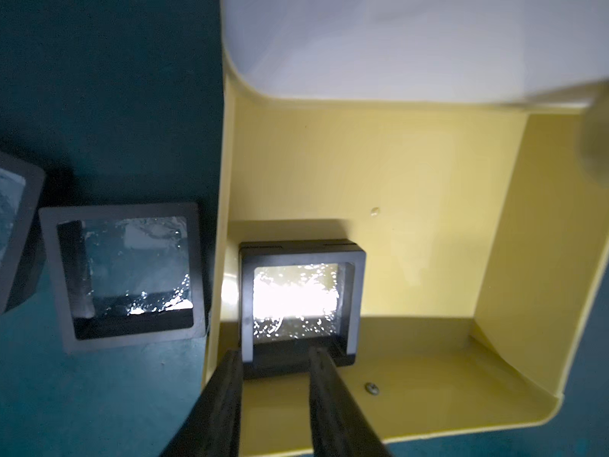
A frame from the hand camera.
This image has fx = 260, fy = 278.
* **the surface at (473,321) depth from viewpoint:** 20.8cm
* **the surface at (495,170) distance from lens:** 18.2cm
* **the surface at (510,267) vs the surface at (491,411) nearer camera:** the surface at (491,411)
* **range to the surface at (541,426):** 25.9cm
